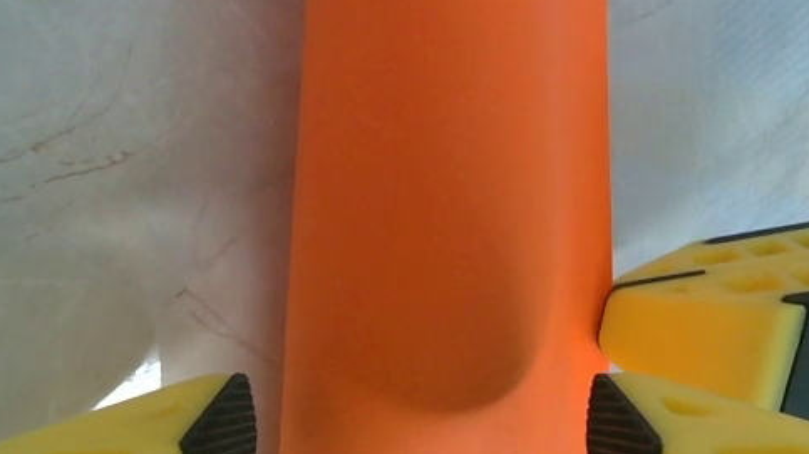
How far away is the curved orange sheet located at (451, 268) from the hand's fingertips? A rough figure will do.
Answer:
2 centimeters
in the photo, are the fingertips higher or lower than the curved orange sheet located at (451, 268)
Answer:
lower
